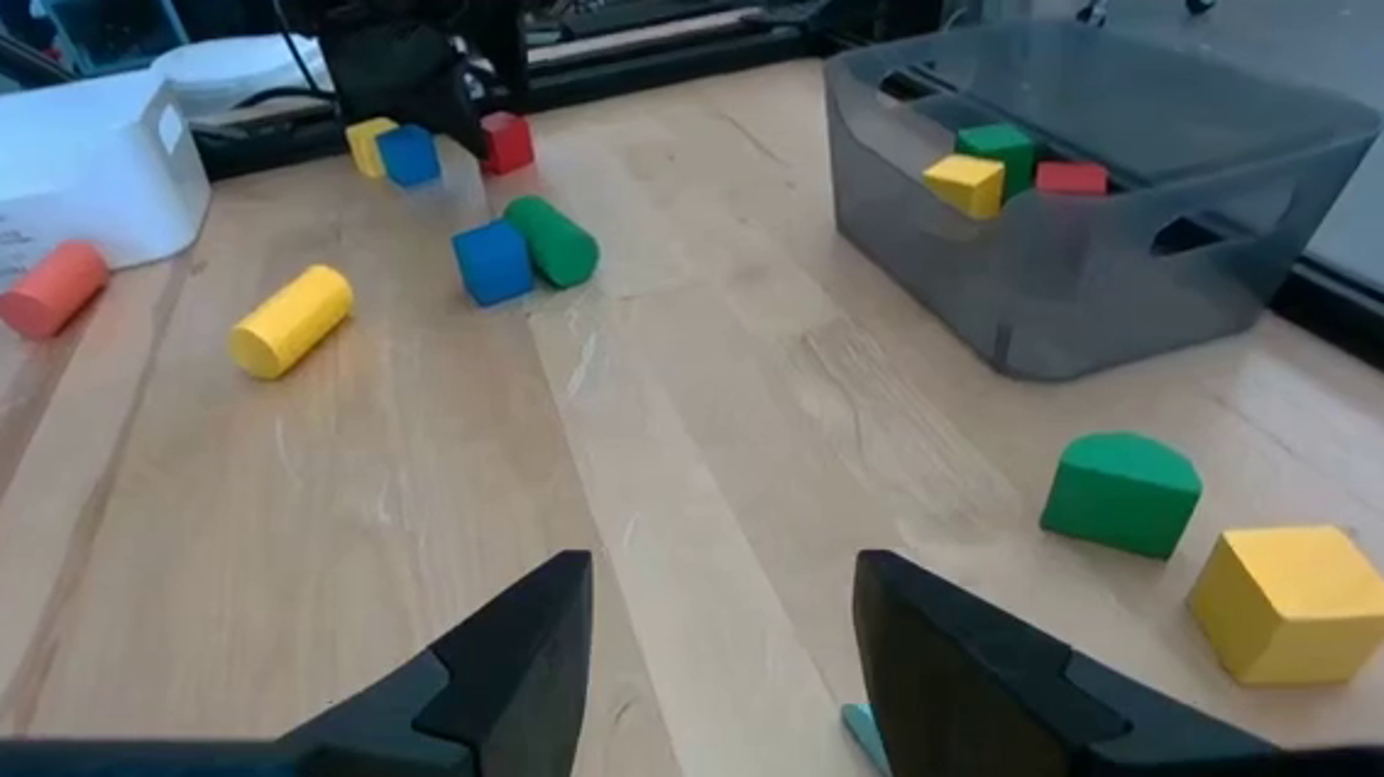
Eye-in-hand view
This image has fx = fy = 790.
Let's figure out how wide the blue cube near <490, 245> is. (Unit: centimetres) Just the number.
3.3
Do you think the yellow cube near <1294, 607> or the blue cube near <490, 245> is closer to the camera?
yellow cube
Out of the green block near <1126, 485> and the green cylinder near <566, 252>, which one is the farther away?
green cylinder
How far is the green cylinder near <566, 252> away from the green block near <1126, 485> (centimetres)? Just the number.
27.1
